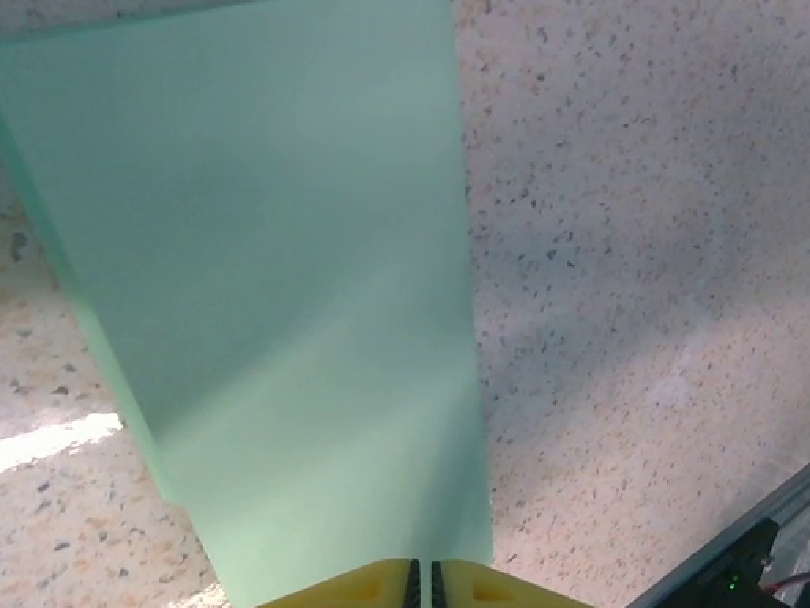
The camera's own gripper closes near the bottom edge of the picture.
Query: What horizontal-and-vertical displacement aligns the gripper with the sheet at column 278, row 270?
A: 35 mm right, 28 mm up B: 35 mm left, 28 mm up C: 35 mm right, 28 mm down D: 35 mm left, 28 mm down
Result: B: 35 mm left, 28 mm up
Query: Would the sheet at column 278, row 270 remain out ahead of the end effector after it moves 100 mm forward?
A: Yes B: No
Result: B: No
